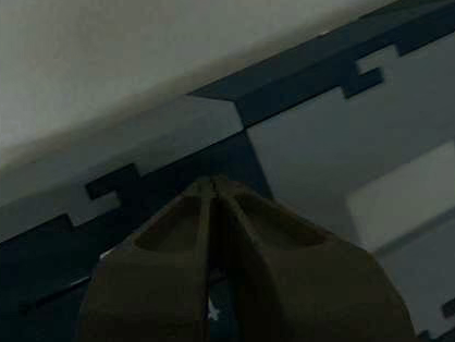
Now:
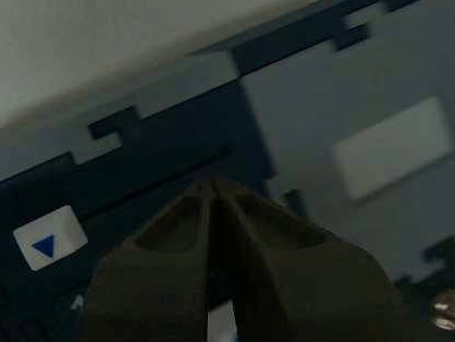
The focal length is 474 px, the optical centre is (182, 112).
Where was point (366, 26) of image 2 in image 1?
[378, 71]
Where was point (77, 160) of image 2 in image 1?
[74, 222]
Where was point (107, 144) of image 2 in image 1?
[105, 204]
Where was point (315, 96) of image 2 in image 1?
[325, 146]
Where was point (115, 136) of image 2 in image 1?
[114, 196]
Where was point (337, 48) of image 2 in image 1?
[347, 95]
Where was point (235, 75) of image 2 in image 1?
[240, 127]
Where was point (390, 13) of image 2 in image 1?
[403, 57]
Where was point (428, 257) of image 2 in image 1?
[447, 311]
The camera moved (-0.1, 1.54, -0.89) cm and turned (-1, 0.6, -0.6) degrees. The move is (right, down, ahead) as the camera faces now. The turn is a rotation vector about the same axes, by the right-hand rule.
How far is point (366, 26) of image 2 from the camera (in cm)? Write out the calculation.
Same point in image 1: (378, 71)
Lens distortion: small
With the camera's turn undone = (378, 71) rotated by (1, -0.6, 0.6) degrees = (373, 65)
Parallax in y = 65 - 26 = 39 px
Pixels from centre = 65 - 112 = -47 px
Depth = (focal length * move down - pixels from centre * move ahead) / parallax = (474 * 1.54 - (-47) * (-0.89)) / 39 = (729.96 - 41.83) / 39 = 688.13 / 39 = 17.6 cm
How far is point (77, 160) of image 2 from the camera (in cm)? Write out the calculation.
Same point in image 1: (74, 222)
Lens distortion: small
With the camera's turn undone = (74, 222) rotated by (1, -0.6, 0.6) degrees = (68, 212)
Parallax in y = 212 - 160 = 52 px
Pixels from centre = 212 - 112 = 100 px
Depth = (focal length * move down - pixels from centre * move ahead) / parallax = (474 * 1.54 - 100 * (-0.89)) / 52 = (729.96 - (-89)) / 52 = 818.96 / 52 = 15.7 cm
